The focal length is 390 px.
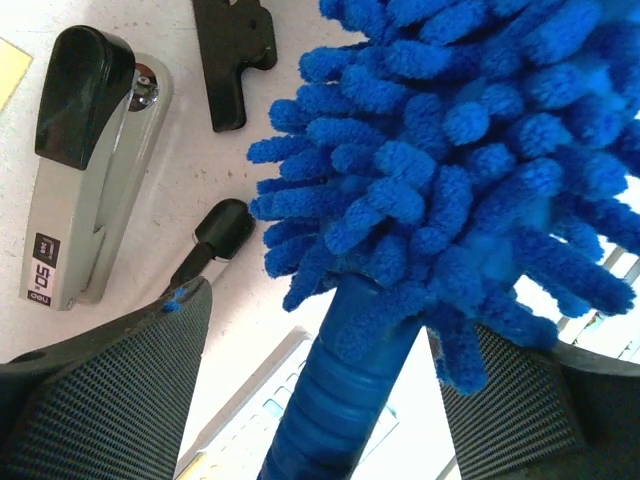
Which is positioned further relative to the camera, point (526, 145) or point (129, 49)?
point (129, 49)

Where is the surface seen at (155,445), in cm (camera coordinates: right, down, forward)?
(-4.2, 5.3, 9.9)

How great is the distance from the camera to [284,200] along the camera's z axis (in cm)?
10.2

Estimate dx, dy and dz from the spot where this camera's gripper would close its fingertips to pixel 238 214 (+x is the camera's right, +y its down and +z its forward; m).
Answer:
(-0.045, -0.032, 0.078)

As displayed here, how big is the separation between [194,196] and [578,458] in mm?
219

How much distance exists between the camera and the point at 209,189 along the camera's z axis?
238mm

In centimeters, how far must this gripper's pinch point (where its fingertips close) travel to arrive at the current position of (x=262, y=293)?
10.0

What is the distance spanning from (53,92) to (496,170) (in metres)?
0.19

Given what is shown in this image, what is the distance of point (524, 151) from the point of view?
0.250ft

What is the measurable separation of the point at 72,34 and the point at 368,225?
174 mm

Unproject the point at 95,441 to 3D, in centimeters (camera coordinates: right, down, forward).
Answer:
(-4.2, 3.8, 7.3)

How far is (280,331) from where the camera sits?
244 mm

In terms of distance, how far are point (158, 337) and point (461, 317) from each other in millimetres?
76

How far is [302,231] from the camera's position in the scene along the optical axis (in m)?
0.11

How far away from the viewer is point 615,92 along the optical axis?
72mm

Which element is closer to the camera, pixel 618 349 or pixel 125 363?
pixel 125 363

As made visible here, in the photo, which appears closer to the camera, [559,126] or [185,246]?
[559,126]

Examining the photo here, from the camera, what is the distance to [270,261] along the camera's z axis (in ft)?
0.38

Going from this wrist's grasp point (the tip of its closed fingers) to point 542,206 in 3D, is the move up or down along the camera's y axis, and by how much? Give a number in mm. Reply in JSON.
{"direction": "up", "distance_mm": 25}

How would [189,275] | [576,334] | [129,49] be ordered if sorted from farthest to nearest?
[576,334]
[189,275]
[129,49]

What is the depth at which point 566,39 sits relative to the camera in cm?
6.9

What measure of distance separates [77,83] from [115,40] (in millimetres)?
28

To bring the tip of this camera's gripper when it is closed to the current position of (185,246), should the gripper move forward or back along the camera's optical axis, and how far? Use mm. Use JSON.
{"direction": "forward", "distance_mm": 89}

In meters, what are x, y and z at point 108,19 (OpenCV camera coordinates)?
(-0.125, -0.130, 0.230)

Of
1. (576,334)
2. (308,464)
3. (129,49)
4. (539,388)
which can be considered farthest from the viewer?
(576,334)

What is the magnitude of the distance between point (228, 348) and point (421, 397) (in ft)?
0.41

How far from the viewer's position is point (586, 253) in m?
0.08
